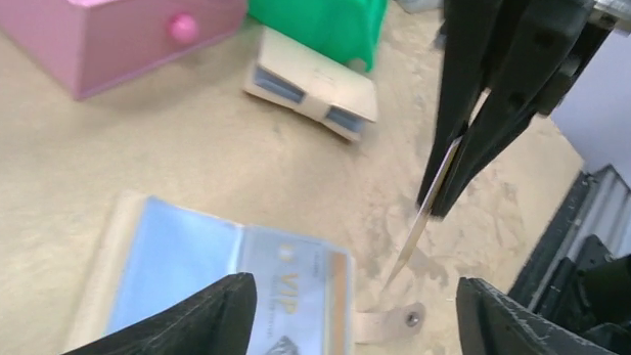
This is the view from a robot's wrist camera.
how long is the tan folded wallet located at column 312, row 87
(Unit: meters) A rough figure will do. 0.11 meters
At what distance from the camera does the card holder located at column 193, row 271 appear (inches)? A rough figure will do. 10 inches
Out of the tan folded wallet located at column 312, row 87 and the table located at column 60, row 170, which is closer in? the table
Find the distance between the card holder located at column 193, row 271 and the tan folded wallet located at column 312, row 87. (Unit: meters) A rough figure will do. 0.17 meters
